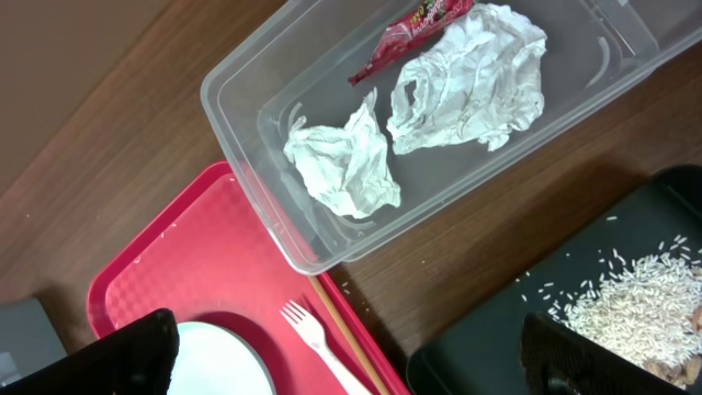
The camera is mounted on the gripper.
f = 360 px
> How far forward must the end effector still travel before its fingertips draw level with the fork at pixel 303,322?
Close to 20.4 cm.
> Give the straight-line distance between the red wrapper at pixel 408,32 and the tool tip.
It measures 29.1 cm.
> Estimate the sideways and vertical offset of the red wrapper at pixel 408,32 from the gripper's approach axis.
Move 5.2 cm right and 7.3 cm up.
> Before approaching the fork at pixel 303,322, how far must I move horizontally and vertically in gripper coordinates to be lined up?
Shift 4.7 cm left and 19.6 cm down.
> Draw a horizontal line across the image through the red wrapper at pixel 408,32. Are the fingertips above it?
No.
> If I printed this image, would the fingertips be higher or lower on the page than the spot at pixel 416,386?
The fingertips are higher in the image.
